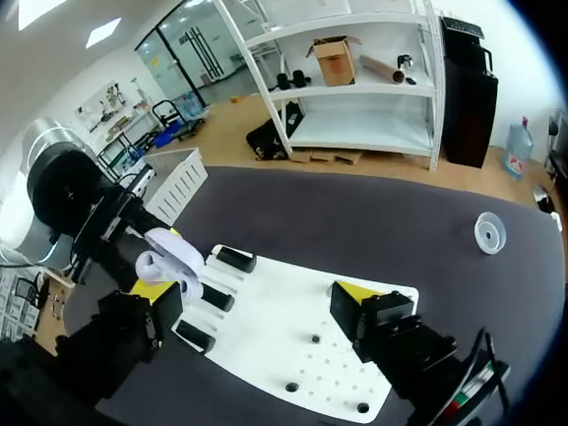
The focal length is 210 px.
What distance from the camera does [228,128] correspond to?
257.7 centimetres

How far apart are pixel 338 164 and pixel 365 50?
91.7 centimetres

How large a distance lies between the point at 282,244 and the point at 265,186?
134 millimetres

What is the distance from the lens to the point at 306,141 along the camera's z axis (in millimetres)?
1504

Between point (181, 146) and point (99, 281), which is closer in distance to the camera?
point (99, 281)

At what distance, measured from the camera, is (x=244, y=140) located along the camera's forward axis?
2181mm

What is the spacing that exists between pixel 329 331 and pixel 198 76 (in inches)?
173.06

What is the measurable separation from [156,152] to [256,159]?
8.146 ft

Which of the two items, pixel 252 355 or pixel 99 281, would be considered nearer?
pixel 252 355

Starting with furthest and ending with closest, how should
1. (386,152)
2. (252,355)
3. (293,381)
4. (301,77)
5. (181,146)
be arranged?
1. (181,146)
2. (386,152)
3. (301,77)
4. (252,355)
5. (293,381)

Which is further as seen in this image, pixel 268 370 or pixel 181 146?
pixel 181 146

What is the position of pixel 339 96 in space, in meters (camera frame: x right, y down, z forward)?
(0.497, -0.991, 1.551)

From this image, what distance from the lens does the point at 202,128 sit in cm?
298.0

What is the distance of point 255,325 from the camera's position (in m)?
0.22

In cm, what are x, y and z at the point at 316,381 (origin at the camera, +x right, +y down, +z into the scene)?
(3.9, 17.4, 16.2)

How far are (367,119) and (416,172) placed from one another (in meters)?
0.58

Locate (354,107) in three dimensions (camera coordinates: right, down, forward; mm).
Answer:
(634, -902, 1568)

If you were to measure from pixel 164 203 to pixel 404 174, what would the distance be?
1.38 metres

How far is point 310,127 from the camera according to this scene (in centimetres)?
160.6

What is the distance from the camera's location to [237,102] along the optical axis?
3.22 meters

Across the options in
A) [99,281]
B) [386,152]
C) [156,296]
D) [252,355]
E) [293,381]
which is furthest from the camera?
[386,152]

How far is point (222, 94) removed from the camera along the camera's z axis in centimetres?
348.5

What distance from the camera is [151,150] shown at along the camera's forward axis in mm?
3382
